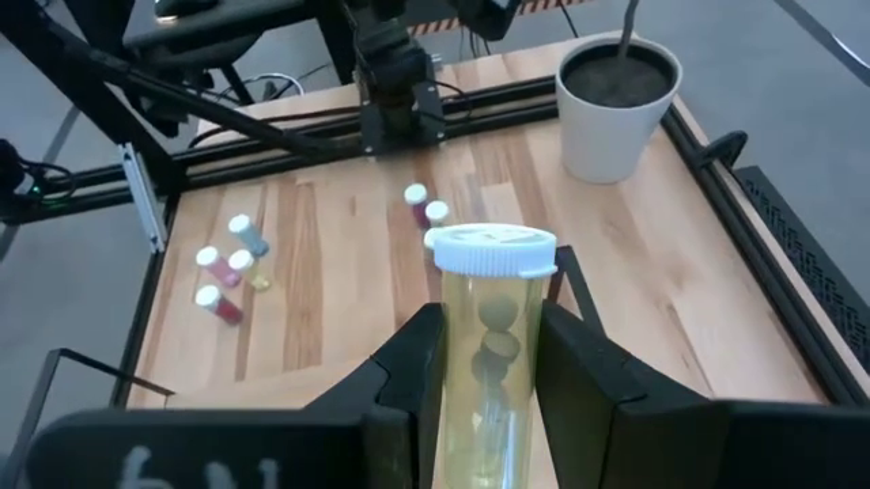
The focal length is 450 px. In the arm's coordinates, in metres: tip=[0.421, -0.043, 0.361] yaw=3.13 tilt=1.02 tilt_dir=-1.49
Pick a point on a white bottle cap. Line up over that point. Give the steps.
White bottle cap: at (481, 250)
Going straight down, the gripper lands at: (479, 321)
Error right in the picture ≈ 0.003 m
Error up in the picture ≈ 0.005 m
Picture right, in the arm's axes = (cos(yaw), sin(yaw)) = (cos(3.13), sin(3.13)) = (-1.000, 0.012)
Picture up, in the arm's axes = (-sin(yaw), cos(yaw)) = (-0.012, -1.000)
Move = error right × picture right + error up × picture up = 0.003 × (-1.000, 0.012) + 0.005 × (-0.012, -1.000) = (-0.003, -0.005) m
Target = tip + move = (0.421, -0.043) + (-0.003, -0.005) = (0.418, -0.048) m
Length of the move = √((-0.003)² + (-0.005)²) = 0.006 m
Already lined up (within 0.02 m)? 0.006 < 0.02, so yes
